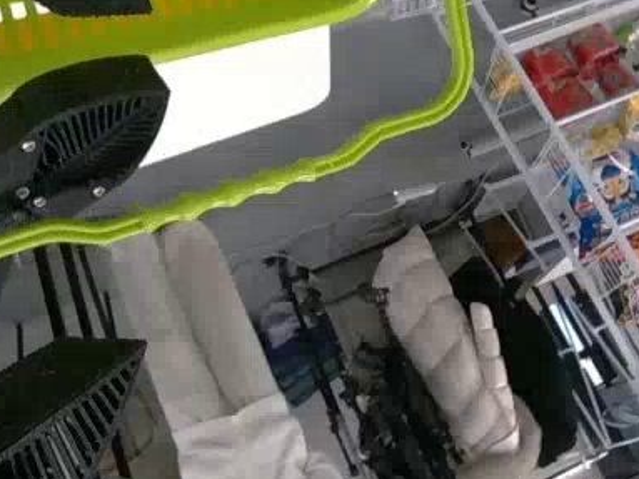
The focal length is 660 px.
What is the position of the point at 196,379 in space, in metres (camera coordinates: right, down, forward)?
(-0.413, 0.470, 2.320)

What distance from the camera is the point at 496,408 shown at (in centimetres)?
315.1

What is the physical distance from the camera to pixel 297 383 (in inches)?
164.94

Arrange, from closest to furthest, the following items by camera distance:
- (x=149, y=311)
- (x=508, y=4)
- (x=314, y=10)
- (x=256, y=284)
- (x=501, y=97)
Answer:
(x=314, y=10) → (x=501, y=97) → (x=508, y=4) → (x=149, y=311) → (x=256, y=284)

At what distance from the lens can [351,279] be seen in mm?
3732

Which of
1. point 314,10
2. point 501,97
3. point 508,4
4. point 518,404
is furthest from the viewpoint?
point 518,404

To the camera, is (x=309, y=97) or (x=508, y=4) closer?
(x=309, y=97)

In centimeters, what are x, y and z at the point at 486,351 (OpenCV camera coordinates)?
(80.7, 53.8, 317.0)

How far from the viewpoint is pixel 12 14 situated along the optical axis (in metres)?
0.357

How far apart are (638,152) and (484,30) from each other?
771mm

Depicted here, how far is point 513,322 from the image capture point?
130.25 inches

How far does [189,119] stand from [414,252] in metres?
2.678

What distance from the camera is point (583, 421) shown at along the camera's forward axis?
3.839 metres

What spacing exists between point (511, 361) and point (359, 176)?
4.063 feet

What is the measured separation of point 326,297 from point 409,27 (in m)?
1.914

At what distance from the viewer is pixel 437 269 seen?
340.3cm

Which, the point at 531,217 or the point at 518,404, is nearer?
the point at 518,404

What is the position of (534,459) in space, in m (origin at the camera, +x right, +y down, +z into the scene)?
(1.025, 1.045, 3.138)

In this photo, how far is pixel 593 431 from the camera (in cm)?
380.9

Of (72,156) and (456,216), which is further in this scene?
(456,216)

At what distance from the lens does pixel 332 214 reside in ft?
10.541

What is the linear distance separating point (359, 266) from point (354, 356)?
744 millimetres

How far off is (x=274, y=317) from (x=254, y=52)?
342.5 centimetres
